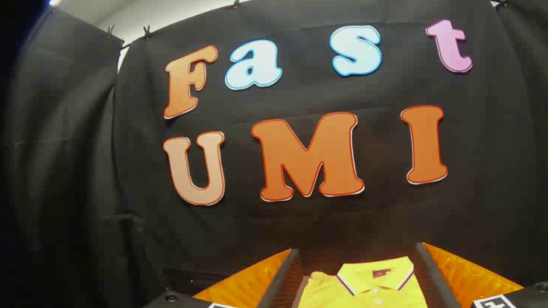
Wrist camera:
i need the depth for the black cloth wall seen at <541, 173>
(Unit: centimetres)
55.3 centimetres.
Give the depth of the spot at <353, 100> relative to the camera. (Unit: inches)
32.7 inches.
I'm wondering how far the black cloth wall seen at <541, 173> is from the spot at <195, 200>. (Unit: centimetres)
159.5 centimetres.
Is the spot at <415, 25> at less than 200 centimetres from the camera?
Yes.
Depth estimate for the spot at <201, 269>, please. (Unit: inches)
40.3 inches.
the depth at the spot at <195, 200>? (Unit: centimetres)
101.0 centimetres.
